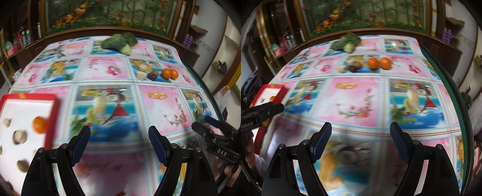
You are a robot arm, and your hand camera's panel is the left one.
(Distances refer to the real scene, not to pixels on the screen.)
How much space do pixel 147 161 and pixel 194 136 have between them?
12.6 centimetres

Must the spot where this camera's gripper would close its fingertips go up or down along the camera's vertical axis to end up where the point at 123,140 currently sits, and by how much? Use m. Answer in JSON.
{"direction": "down", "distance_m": 0.025}

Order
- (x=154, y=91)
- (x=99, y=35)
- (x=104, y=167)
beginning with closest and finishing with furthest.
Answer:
(x=104, y=167)
(x=154, y=91)
(x=99, y=35)

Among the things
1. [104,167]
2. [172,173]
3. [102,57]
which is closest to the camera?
[172,173]

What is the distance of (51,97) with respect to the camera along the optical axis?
142mm

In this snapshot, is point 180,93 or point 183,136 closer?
point 183,136

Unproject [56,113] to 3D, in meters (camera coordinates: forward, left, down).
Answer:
(0.141, 0.115, 0.020)

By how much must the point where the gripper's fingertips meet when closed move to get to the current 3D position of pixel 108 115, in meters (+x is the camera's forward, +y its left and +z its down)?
(0.028, 0.019, -0.011)

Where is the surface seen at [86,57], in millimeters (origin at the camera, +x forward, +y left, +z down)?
(274, 110, -149)

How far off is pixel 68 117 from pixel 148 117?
0.476ft

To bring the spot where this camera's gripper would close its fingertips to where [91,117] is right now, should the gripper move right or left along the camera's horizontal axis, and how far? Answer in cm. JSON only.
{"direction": "left", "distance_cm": 4.7}

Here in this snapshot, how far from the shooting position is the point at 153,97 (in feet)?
0.641

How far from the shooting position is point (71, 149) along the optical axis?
0.065 metres

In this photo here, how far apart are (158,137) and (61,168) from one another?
9.2 centimetres

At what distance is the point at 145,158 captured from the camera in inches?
4.76

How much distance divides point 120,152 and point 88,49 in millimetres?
362

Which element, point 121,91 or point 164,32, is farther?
point 164,32

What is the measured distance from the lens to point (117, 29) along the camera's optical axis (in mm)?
806

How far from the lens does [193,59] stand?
97.8cm

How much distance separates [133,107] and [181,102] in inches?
5.32

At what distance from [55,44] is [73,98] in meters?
0.432

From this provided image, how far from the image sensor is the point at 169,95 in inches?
8.13

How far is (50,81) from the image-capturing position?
19.3 cm

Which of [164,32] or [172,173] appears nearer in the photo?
[172,173]

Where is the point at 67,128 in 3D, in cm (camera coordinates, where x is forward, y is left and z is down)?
(13.4, 8.6, 4.5)

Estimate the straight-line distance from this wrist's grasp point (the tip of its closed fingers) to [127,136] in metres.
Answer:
0.026

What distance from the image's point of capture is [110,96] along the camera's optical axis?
184 millimetres
